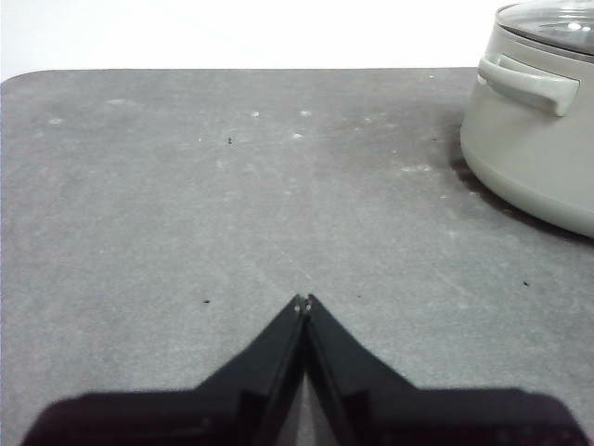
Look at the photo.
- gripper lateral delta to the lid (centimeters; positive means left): -25
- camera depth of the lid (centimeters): 40
